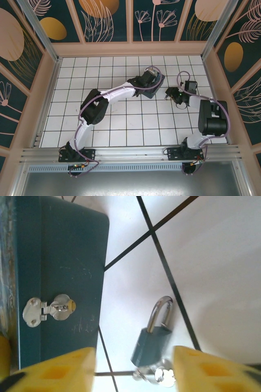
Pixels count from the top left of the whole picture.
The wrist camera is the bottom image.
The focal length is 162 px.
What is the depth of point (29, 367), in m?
0.068
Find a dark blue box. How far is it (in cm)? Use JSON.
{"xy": [61, 257], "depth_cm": 12.7}
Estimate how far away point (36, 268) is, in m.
0.114
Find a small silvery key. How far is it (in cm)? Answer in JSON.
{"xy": [162, 375], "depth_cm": 12.2}
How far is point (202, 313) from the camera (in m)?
0.098
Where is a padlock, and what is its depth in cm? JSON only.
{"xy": [151, 339], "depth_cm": 11.1}
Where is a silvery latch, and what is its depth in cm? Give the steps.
Position in the image: (48, 310)
Endpoints: (22, 315), (75, 302)
Size in pixels = sqrt((75 - 22)^2 + (315 - 302)^2) = 55 px
Actual size: about 4.1 cm
Distance = focal length * actual size / size in pixels = 162 * 4.1 / 55 = 12.1 cm
